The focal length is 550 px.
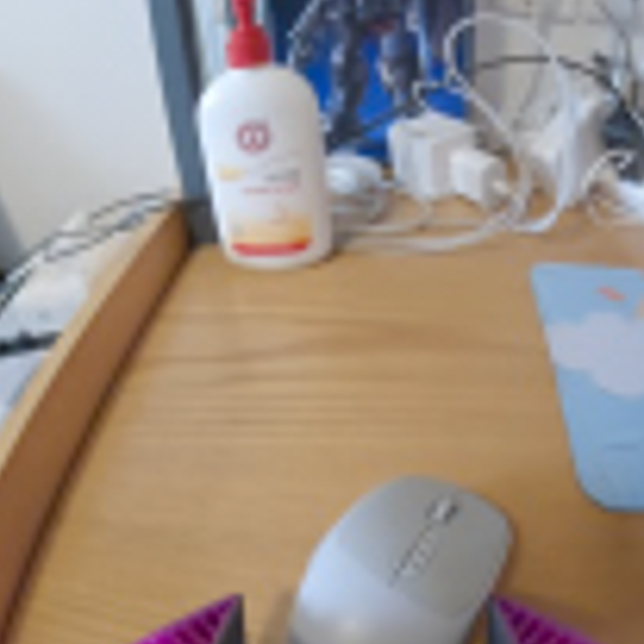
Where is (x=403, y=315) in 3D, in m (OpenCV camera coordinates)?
(0.052, -0.005, 0.349)

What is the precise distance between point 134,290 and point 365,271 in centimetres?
16.5

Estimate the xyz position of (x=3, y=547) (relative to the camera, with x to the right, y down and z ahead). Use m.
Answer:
(-0.157, 0.102, 0.215)

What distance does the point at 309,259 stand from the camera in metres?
0.399

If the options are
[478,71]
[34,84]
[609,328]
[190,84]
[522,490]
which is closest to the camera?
[522,490]

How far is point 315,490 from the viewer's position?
0.819ft

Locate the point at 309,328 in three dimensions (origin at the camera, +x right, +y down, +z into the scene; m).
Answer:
(-0.008, 0.004, 0.348)

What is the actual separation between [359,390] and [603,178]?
32.8 cm

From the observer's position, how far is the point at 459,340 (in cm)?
32.4

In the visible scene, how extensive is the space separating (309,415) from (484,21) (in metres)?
0.457

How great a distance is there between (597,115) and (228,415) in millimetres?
378

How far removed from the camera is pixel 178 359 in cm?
34.0

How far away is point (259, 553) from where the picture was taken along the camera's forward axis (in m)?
0.225

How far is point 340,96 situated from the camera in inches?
19.72

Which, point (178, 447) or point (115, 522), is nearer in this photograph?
point (115, 522)

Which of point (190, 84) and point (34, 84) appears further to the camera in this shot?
point (34, 84)

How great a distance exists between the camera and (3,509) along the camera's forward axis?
221 millimetres

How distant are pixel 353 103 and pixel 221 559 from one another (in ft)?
1.408

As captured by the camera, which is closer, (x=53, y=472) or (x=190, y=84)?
(x=53, y=472)

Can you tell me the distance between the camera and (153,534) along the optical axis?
0.782ft

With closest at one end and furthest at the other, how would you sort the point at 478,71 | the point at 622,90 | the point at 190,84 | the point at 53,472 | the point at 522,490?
the point at 522,490 → the point at 53,472 → the point at 190,84 → the point at 622,90 → the point at 478,71

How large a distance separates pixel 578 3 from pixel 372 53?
0.763 feet

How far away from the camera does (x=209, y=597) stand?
210 mm
